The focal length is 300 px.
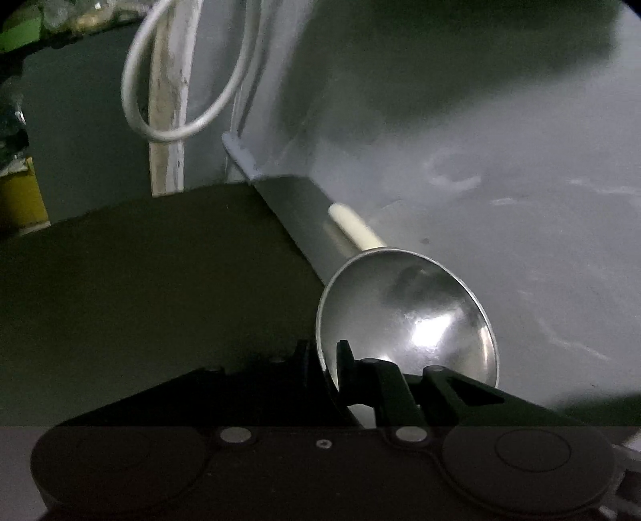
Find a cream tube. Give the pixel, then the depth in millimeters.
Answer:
[355, 227], 294 millimeters

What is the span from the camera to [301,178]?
1.143ft

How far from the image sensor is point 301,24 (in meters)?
0.277

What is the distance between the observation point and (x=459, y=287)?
0.202 meters

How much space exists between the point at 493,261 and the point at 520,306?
4.2 centimetres

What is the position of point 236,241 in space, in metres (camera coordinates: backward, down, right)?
(-0.259, -0.030, -0.077)

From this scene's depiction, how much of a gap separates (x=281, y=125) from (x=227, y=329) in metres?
0.295

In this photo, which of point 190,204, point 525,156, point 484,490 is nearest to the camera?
point 484,490

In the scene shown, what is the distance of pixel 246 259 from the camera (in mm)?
249

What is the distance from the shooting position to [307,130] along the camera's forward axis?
13.11 inches

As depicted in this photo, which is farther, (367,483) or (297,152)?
(297,152)

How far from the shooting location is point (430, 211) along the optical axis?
24.1 centimetres

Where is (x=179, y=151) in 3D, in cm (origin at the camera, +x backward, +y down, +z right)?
(-48.1, -22.9, -26.9)

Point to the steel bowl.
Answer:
(417, 317)

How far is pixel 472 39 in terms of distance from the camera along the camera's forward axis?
0.152m

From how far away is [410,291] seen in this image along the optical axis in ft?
0.652

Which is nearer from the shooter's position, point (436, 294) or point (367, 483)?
point (367, 483)

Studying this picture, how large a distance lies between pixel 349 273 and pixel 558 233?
0.493 ft

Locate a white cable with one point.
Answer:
(178, 132)

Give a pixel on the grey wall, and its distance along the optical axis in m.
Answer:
(501, 180), 0.183 m

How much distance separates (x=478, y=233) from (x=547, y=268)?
63 millimetres
